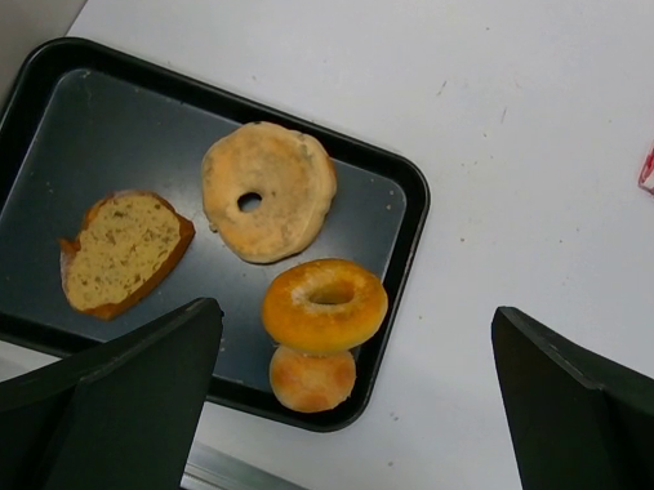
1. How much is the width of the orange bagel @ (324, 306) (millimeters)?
Approx. 95 mm.
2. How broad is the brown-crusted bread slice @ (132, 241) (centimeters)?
Approx. 7.3 cm.
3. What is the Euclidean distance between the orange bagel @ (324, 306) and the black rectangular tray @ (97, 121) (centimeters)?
Approx. 24.4 cm.
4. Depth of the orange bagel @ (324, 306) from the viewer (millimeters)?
Approx. 379 mm.
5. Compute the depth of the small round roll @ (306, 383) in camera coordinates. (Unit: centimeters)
Approx. 39.0 cm.
